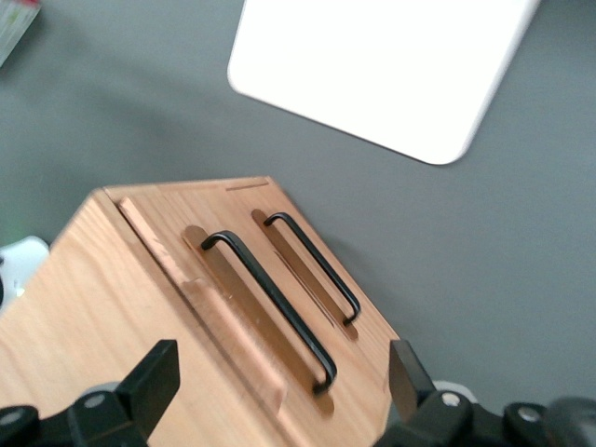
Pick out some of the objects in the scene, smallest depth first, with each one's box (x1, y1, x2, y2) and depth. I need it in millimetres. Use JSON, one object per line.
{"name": "wooden cabinet", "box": [0, 177, 397, 446], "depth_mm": 300}
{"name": "white board", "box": [228, 0, 539, 165], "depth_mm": 502}

